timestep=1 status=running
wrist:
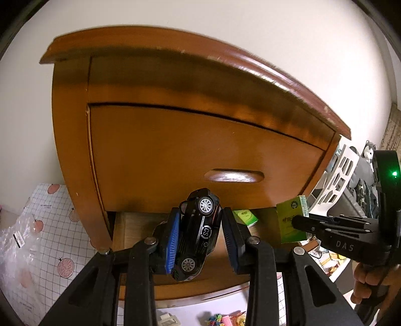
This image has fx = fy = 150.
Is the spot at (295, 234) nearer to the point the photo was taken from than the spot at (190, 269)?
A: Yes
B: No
B
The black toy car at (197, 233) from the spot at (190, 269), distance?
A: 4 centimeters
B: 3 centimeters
B
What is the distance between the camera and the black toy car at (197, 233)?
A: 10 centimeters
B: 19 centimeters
A
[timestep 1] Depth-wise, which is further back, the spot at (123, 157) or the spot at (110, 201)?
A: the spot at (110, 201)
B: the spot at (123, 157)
A
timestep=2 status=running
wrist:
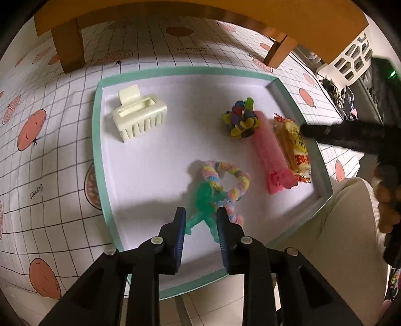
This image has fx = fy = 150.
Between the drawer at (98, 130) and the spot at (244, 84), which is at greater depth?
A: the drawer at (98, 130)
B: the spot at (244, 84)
B
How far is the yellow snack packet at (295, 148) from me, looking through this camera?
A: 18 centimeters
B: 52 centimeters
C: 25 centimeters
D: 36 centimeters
A
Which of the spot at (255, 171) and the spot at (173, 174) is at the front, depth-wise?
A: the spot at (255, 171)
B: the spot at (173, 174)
B
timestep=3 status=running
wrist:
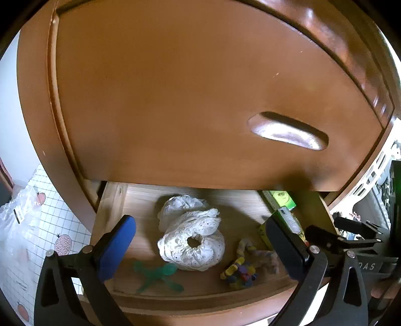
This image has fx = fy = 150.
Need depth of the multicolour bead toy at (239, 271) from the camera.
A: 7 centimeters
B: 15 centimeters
B
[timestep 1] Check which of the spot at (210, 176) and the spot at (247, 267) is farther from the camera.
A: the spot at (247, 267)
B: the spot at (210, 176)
B
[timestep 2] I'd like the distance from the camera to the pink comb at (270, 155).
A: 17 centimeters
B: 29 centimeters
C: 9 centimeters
A
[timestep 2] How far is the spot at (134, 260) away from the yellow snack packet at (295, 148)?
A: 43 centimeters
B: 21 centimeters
B
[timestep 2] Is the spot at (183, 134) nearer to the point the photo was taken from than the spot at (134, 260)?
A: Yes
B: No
B
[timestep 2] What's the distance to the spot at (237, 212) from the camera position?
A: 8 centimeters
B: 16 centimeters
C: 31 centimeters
B
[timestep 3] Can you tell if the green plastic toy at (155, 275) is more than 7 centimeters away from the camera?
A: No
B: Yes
B
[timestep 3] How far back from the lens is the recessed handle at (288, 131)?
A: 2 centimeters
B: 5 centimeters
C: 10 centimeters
C
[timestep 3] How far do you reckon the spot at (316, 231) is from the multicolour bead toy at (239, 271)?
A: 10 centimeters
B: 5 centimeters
A
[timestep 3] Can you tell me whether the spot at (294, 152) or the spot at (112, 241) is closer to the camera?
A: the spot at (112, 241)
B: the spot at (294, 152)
A
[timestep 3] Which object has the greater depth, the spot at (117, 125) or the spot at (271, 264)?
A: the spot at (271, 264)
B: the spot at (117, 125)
A
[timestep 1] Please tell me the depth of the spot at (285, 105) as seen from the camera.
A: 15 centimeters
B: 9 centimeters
A
